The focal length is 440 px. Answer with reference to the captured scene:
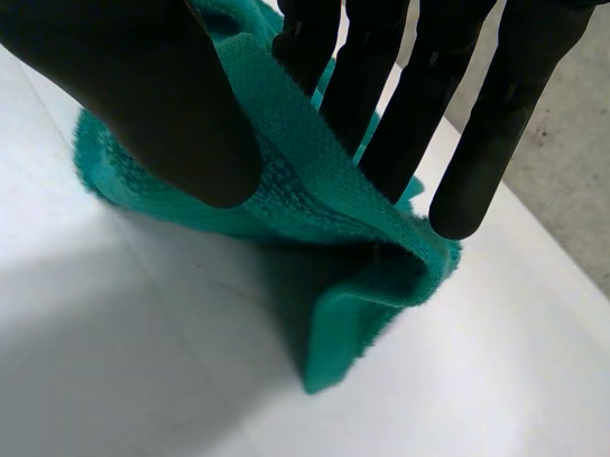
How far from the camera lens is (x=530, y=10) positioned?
0.317 ft

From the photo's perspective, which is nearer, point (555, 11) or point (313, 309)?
point (555, 11)

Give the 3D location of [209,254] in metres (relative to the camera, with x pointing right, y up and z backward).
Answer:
(-0.038, -0.010, -0.176)

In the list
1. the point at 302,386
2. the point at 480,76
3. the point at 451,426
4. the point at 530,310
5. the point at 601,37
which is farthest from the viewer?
the point at 480,76

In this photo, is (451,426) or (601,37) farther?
(601,37)

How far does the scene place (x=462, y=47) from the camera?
12.2 cm

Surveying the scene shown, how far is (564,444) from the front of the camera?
25.3 cm

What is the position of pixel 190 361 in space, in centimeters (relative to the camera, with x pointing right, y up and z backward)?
(-3.8, -4.4, -14.7)

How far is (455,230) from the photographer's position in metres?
0.122

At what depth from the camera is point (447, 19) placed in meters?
0.115

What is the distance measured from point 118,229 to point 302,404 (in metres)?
0.092

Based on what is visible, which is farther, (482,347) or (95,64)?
(482,347)

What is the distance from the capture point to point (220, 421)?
5.60 inches

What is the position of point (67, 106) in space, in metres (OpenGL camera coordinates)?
(-0.096, 0.049, -0.179)

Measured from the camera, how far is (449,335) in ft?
0.819

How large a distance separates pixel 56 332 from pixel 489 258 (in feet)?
1.058

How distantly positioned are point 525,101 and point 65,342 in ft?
0.479

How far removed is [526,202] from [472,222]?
0.512 metres

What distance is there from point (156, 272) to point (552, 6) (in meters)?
0.141

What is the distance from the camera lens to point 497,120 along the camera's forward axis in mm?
117

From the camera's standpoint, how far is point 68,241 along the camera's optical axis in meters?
0.148

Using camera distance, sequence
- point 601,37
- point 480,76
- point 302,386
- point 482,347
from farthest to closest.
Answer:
1. point 480,76
2. point 601,37
3. point 482,347
4. point 302,386

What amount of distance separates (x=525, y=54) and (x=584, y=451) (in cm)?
26.3
